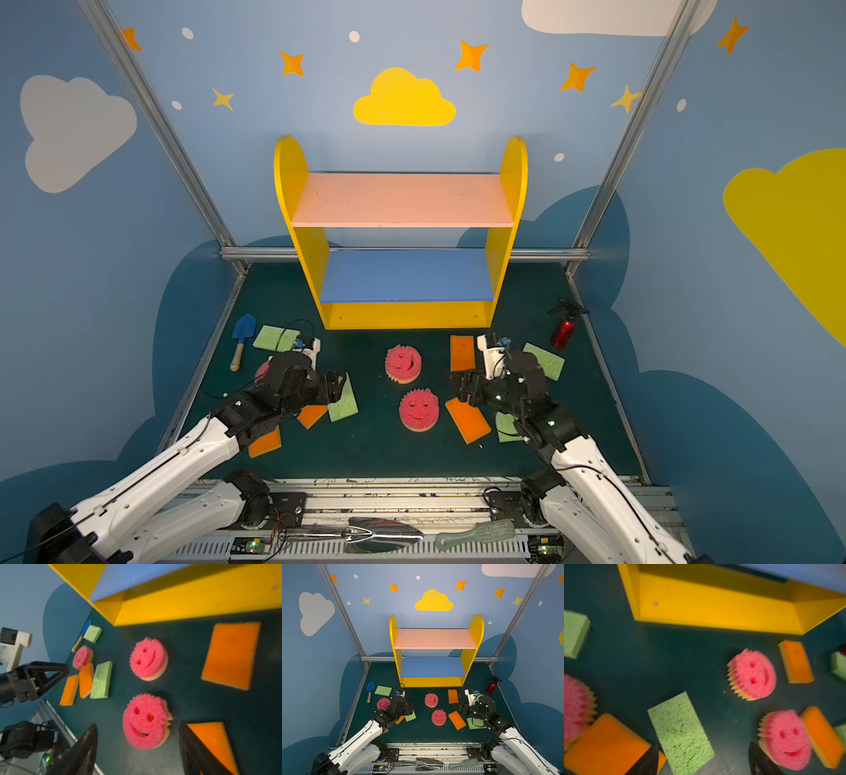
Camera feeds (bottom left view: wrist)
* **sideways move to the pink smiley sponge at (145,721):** right 23 mm
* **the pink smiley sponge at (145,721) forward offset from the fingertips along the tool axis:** 103 mm
